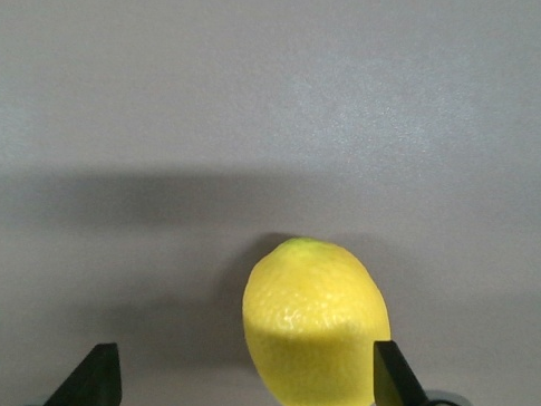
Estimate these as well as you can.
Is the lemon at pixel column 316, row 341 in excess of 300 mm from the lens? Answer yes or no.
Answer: no
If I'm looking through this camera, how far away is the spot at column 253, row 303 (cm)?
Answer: 18.8 cm
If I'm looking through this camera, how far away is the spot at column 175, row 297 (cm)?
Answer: 23.2 cm
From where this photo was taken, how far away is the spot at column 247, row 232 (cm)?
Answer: 22.7 cm
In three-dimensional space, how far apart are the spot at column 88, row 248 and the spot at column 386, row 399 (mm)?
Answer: 168 mm
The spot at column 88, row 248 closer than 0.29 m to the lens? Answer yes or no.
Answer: yes
